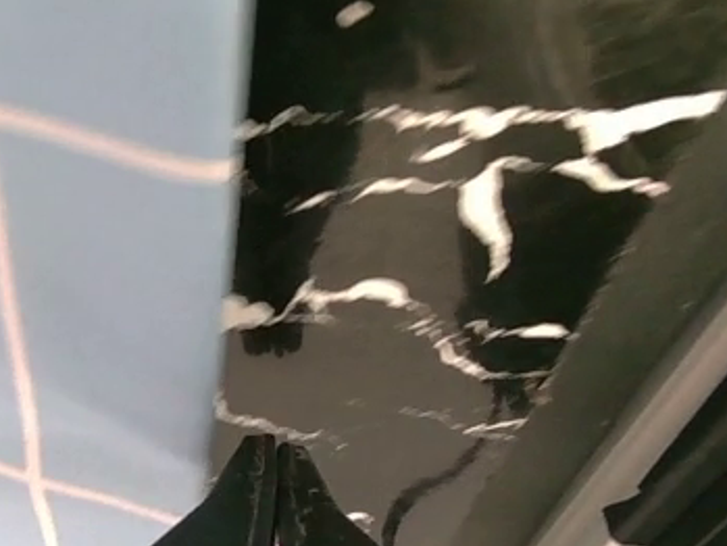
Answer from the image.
| camera range to point (465, 71) (cm) | 11.2 |
| camera range to point (659, 111) (cm) | 11.9 |
| camera range to point (128, 411) (cm) | 14.3 |
| camera range to point (365, 488) (cm) | 18.4 |
| camera range to point (525, 257) (cm) | 13.7 |
| camera range to point (182, 40) (cm) | 9.9 |
